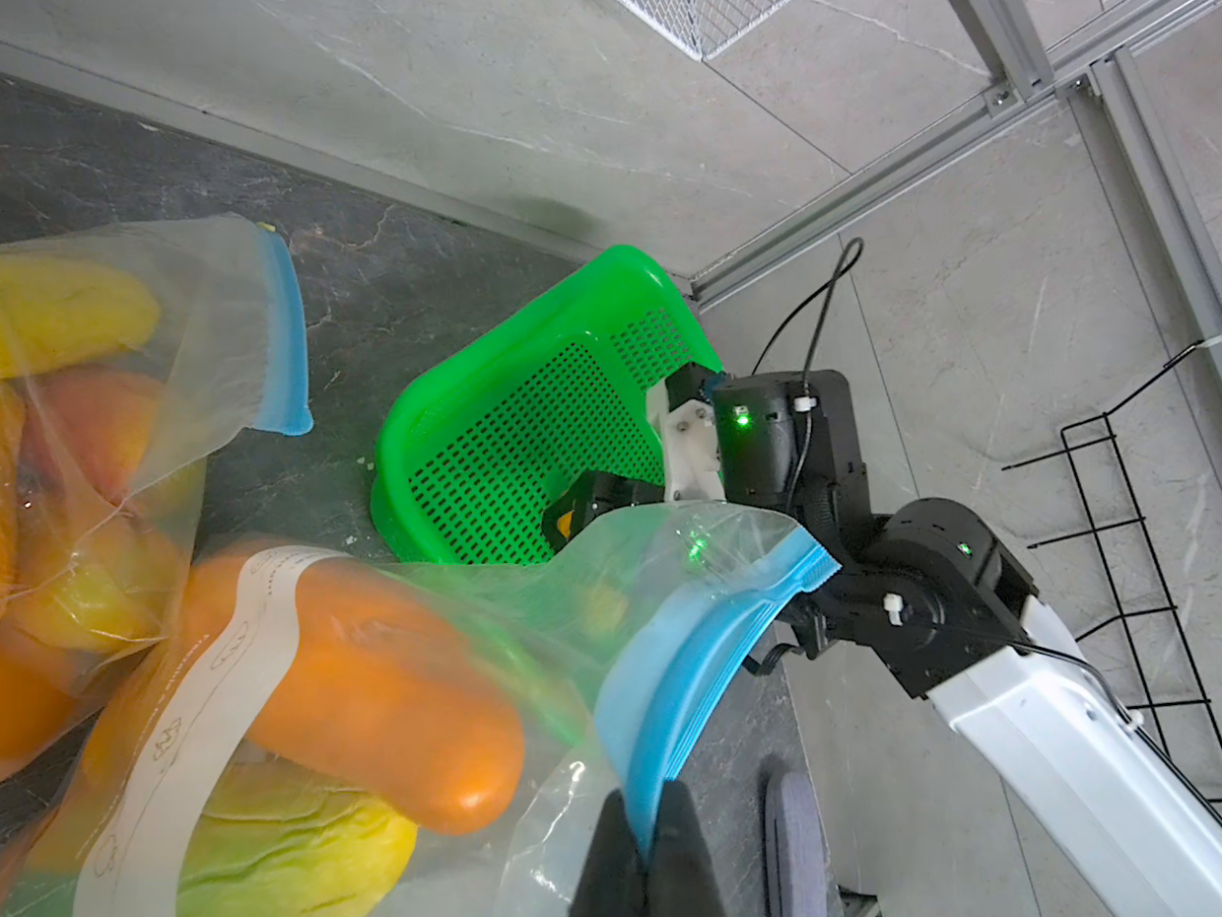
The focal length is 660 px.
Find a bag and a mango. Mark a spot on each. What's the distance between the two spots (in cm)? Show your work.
Bag: pixel (388, 841), depth ≈ 21.8 cm
Mango: pixel (1, 316), depth ≈ 24.6 cm
Difference in the image plane ≈ 22.8 cm
Depth difference = 24.6 − 21.8 = 2.8 cm
Distance = √(difference in the image plane² + depth difference²) = √(22.8² + 2.8²) = 23.0 cm
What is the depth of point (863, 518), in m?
0.334
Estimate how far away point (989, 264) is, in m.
0.700
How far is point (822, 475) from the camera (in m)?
0.327
